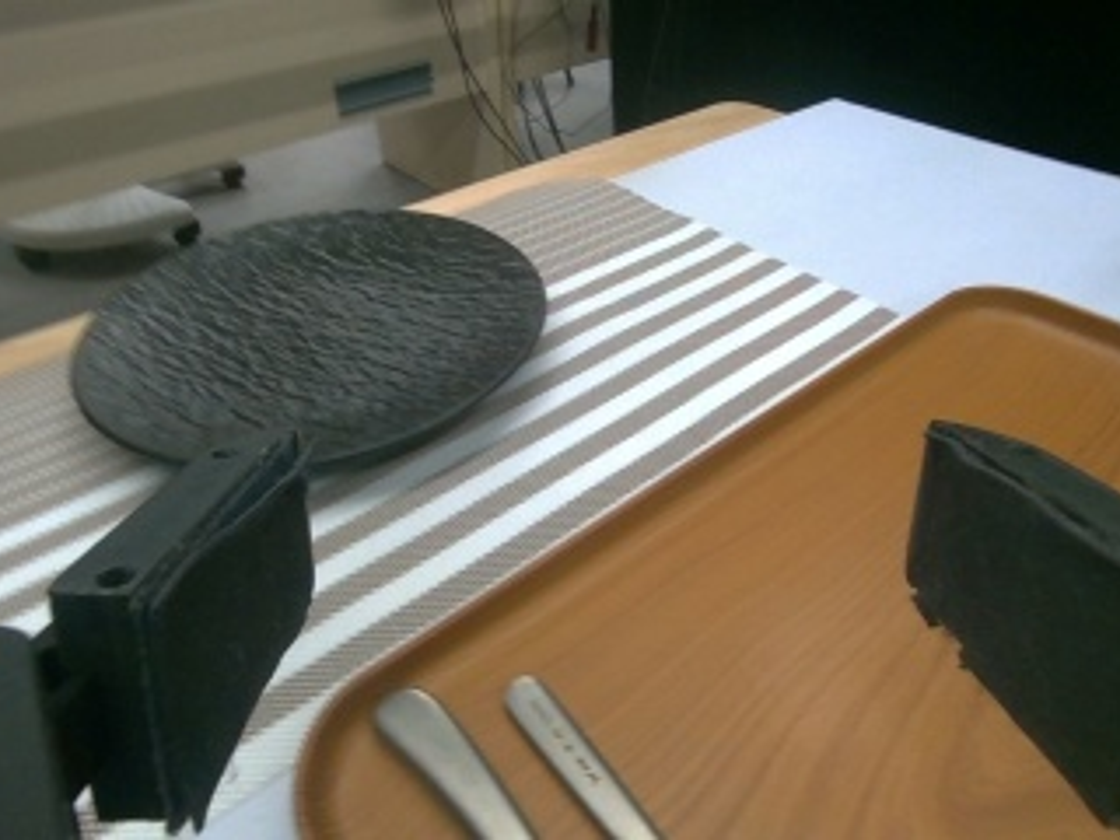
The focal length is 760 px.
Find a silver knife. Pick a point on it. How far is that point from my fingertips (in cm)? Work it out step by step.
Where the fingertips would meet: at (598, 468), depth ≈ 11.4 cm
Silver knife: at (414, 722), depth ≈ 20.6 cm
Ahead = object depth - fingertip depth = 20.6 - 11.4 = 9.2 cm
Right of the fingertips ≈ -4.2 cm
Down from the fingertips ≈ 7.5 cm
Total distance = √(ahead² + right² + down²) = √(9.2² + (-4.2)² + 7.5²) = 12.6 cm
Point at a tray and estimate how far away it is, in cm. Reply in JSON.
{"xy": [715, 624], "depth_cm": 23.3}
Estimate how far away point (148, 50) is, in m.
1.19
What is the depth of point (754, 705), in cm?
21.2
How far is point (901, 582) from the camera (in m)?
0.24
